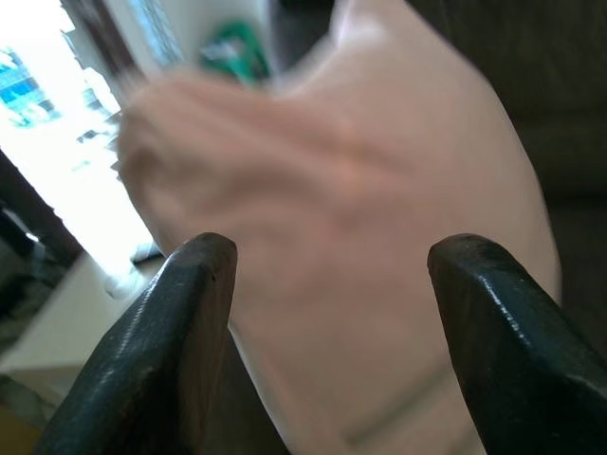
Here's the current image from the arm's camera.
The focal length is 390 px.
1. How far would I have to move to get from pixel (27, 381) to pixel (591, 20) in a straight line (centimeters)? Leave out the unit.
117.2
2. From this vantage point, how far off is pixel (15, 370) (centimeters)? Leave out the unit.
80.5
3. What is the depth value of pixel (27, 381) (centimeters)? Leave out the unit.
82.6
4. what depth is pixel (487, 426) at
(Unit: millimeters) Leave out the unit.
71
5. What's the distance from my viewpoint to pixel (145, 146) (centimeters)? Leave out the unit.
18.6
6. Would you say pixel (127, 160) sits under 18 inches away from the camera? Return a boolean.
True
